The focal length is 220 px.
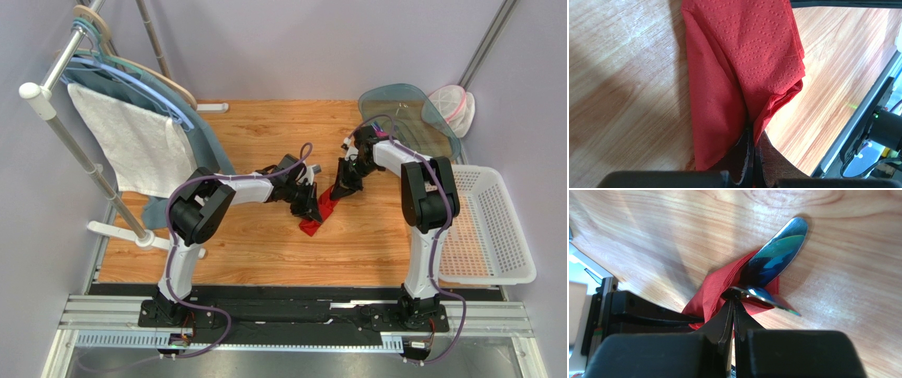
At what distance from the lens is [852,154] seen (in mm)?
363

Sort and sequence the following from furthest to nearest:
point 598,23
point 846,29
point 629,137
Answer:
point 846,29 → point 629,137 → point 598,23

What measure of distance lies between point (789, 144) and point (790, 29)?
0.146 m

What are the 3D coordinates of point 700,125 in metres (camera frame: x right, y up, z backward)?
(-0.017, -0.016, -0.109)

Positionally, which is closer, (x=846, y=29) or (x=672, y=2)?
(x=672, y=2)

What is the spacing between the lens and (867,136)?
37.9 centimetres

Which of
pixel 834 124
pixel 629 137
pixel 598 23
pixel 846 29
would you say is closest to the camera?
pixel 598 23

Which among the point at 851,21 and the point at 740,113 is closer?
the point at 740,113

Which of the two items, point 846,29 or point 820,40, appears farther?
point 846,29

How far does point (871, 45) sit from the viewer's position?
271 mm

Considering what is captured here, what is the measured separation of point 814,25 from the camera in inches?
6.42

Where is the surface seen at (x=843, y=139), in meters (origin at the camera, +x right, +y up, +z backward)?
(0.178, -0.076, -0.338)

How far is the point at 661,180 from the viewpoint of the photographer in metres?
0.033

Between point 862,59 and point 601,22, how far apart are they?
0.918 ft

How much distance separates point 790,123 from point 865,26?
0.482 feet

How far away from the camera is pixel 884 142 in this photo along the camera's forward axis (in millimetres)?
355

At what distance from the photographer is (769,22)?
0.287 feet

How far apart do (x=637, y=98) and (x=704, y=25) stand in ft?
0.135

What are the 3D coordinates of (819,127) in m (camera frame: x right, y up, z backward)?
(0.101, -0.040, -0.249)

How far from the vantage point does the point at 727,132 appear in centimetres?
11.3

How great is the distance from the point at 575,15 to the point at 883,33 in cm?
34.3

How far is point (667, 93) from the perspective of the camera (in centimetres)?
10.2

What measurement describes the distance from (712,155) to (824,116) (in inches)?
7.00
